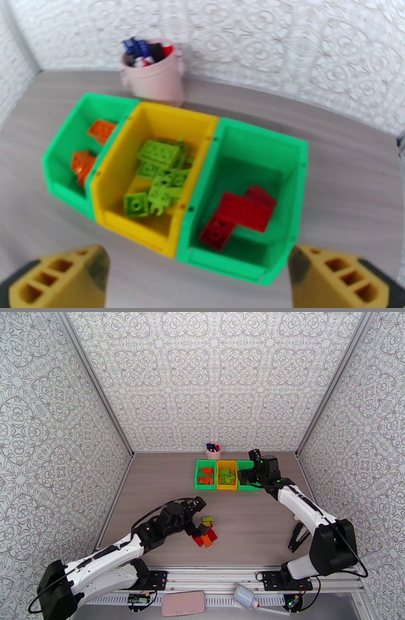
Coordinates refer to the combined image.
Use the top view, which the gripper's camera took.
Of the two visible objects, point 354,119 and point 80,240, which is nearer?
point 80,240

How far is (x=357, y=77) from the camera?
0.297 meters

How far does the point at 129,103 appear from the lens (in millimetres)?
295

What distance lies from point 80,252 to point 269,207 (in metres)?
0.210

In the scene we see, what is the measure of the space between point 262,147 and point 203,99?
169 mm

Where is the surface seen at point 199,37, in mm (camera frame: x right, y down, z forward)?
(-2, -227, 362)

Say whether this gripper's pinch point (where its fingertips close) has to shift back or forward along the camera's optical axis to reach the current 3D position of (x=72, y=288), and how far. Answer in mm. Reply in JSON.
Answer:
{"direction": "back", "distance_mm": 35}

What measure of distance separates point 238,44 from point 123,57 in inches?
8.17

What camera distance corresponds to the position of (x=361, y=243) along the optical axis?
237 mm

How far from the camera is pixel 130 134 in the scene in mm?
278

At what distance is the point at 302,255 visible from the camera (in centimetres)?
7.8

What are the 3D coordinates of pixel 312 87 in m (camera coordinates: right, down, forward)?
(0.229, -0.139, 0.368)

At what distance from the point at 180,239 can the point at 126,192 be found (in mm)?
129

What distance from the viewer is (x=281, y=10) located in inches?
10.17

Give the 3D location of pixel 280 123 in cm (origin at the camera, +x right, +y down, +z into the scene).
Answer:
(14.2, -5.6, 35.5)

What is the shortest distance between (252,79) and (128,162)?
0.296 meters

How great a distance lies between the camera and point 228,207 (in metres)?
0.241

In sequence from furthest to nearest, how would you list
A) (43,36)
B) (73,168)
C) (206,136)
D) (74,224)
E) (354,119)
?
(43,36) → (354,119) → (73,168) → (74,224) → (206,136)

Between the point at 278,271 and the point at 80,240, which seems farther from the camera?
the point at 80,240

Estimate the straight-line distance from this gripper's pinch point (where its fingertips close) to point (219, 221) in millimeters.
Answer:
170

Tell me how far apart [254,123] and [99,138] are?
0.263 metres

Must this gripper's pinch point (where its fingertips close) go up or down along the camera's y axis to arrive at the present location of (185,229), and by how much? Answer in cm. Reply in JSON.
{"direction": "down", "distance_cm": 2.7}

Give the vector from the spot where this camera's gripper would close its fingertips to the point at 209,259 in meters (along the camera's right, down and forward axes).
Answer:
(0.008, 0.069, 0.128)

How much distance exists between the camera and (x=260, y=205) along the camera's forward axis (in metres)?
0.238

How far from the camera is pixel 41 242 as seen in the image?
0.879 ft

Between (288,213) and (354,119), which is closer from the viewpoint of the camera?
(288,213)

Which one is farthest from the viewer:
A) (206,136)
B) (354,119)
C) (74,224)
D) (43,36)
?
(43,36)
